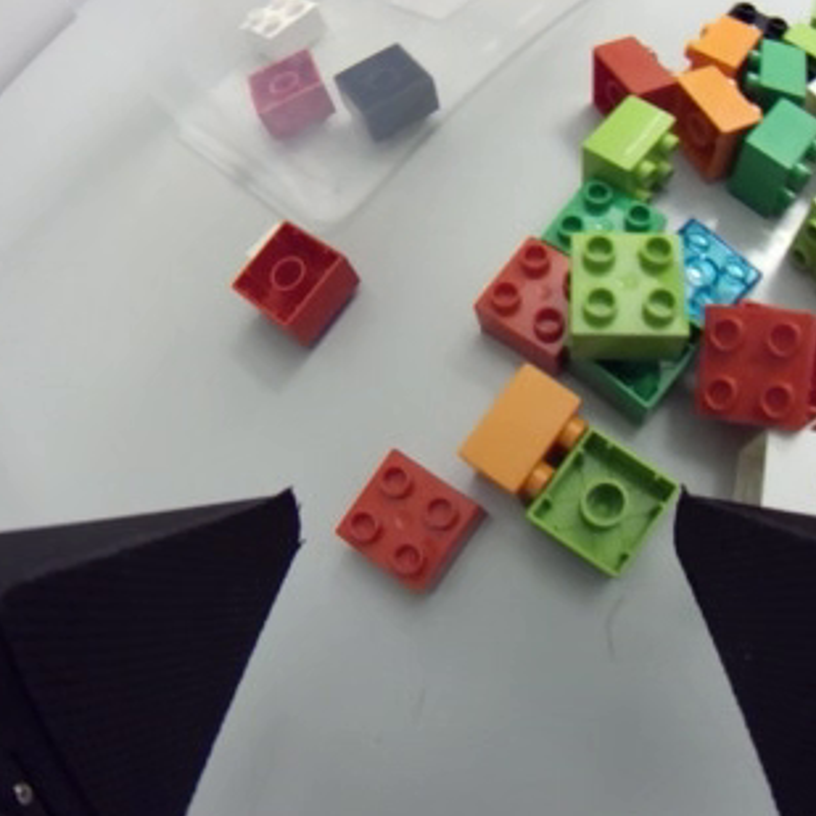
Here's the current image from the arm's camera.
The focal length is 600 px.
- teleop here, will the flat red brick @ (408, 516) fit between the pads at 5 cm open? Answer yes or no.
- Yes.
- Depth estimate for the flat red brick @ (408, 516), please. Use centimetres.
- The depth is 16.6 cm.
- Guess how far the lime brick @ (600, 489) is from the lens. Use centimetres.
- The camera is 16.3 cm from the lime brick @ (600, 489).
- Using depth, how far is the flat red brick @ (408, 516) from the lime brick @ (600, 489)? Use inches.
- Just about 2.2 in.
